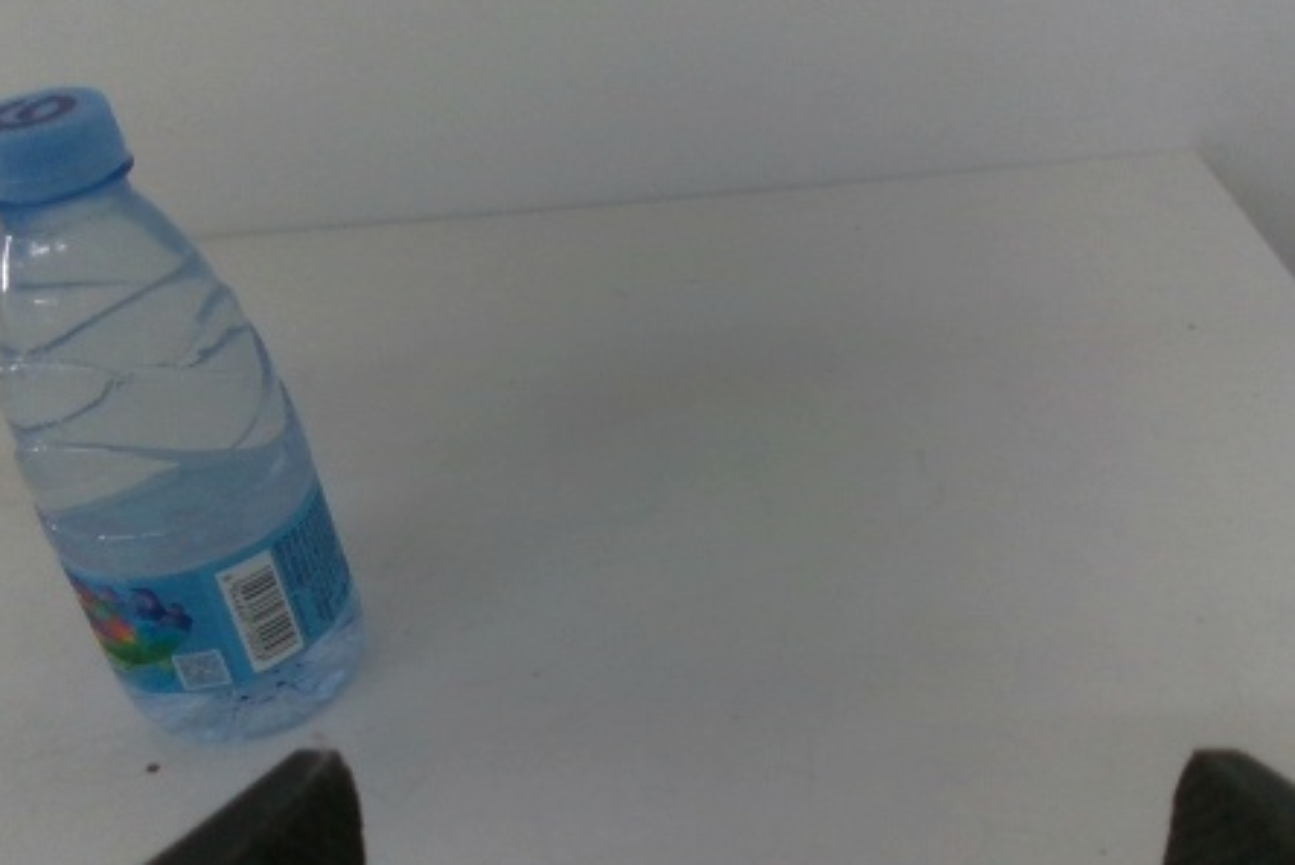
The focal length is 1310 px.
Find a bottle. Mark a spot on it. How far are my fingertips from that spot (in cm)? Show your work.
Where the fingertips would meet: pixel (766, 848), depth ≈ 11.9 cm
Bottle: pixel (158, 435), depth ≈ 30.3 cm
Ahead = object depth - fingertip depth = 30.3 - 11.9 = 18.4 cm
Right of the fingertips ≈ -12.9 cm
Down from the fingertips ≈ -4.6 cm
Straight-line distance = √(ahead² + right² + down²) = √(18.4² + (-12.9)² + (-4.6)²) = 22.9 cm
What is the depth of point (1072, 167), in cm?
61.0
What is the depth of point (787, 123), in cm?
60.5
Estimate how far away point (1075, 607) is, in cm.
36.4
